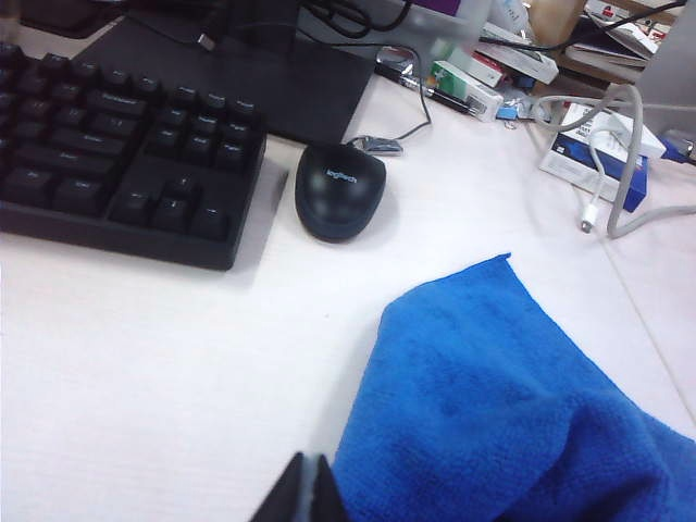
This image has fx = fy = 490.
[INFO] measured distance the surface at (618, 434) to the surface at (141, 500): 17.4 centimetres
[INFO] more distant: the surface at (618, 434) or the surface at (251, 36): the surface at (251, 36)
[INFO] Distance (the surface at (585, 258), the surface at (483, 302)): 13.0 centimetres
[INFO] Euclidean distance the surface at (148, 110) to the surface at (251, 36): 22.2 centimetres
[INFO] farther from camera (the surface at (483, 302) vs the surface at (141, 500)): the surface at (483, 302)
